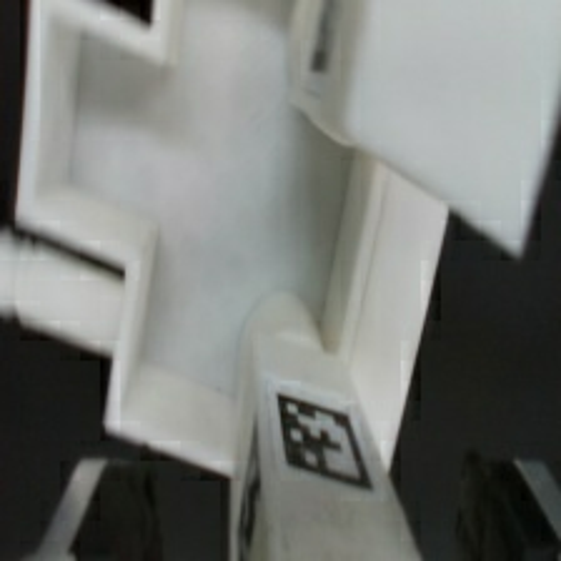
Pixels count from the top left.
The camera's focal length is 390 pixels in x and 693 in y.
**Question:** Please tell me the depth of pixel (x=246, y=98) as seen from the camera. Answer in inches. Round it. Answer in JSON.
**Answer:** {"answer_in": 5}

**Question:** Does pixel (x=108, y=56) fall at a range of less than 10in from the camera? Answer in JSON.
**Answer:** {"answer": true}

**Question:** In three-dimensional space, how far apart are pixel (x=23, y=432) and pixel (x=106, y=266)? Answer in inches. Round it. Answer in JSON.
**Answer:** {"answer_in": 2}

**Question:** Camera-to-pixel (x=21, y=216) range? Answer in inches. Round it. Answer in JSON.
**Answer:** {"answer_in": 4}

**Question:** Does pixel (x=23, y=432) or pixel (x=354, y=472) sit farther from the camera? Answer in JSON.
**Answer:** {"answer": "pixel (x=23, y=432)"}

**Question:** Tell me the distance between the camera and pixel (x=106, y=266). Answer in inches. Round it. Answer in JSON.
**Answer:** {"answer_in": 6}

